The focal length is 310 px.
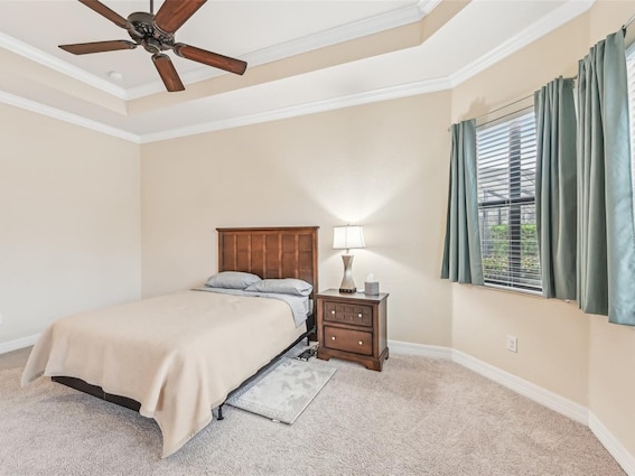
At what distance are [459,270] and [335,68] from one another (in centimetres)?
221

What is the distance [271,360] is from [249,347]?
15.7 inches

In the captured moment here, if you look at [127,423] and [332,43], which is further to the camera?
[332,43]

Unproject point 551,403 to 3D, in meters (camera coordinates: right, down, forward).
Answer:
(1.69, 1.20, 2.26)

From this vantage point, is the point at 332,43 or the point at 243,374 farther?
the point at 332,43

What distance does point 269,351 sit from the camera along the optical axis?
8.34 feet

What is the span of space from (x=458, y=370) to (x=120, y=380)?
276 cm

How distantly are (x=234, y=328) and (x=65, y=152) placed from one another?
355 centimetres

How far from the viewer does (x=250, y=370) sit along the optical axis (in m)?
2.28

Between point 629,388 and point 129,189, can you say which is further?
point 129,189

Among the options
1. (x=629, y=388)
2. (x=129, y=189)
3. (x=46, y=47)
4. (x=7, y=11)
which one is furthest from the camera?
(x=129, y=189)

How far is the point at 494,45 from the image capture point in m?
2.58

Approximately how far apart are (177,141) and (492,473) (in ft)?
16.3

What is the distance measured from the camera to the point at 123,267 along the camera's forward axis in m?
4.57

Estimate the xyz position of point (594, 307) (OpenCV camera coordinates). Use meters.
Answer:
(1.56, 0.39, 1.76)

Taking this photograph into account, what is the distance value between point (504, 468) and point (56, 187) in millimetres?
5119

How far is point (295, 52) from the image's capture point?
2.98 m

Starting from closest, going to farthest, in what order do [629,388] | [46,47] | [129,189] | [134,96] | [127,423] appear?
[629,388]
[127,423]
[46,47]
[134,96]
[129,189]

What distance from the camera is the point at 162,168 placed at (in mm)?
4634

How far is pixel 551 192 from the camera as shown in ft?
7.16

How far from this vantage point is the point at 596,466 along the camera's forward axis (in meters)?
1.71

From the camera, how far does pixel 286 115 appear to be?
12.5 ft

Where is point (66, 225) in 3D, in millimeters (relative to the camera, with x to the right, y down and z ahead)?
(-3225, -155, 3881)
